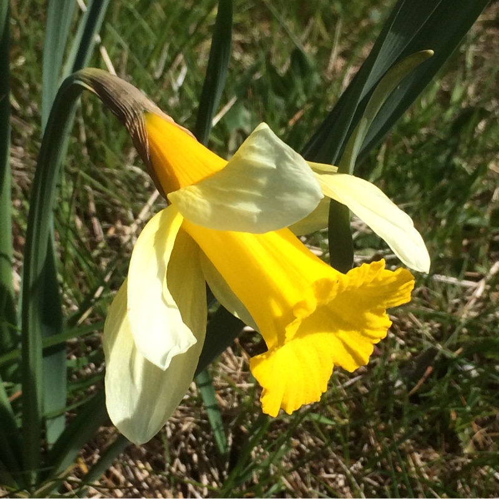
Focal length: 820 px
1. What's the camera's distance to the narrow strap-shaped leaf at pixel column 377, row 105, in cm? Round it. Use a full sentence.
The depth of the narrow strap-shaped leaf at pixel column 377, row 105 is 13 centimeters.
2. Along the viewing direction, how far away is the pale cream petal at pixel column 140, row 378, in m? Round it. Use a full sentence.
Along the camera's viewing axis, the pale cream petal at pixel column 140, row 378 is 0.14 meters out.
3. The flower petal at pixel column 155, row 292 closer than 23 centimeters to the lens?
Yes.
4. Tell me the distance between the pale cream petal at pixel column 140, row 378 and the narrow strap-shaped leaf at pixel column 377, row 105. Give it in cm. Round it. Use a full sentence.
In the real scene, the pale cream petal at pixel column 140, row 378 and the narrow strap-shaped leaf at pixel column 377, row 105 are separated by 6 centimeters, point to point.
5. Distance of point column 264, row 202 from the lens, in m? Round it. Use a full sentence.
The camera sees point column 264, row 202 at a depth of 0.12 meters.
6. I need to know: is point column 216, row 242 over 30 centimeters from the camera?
No.
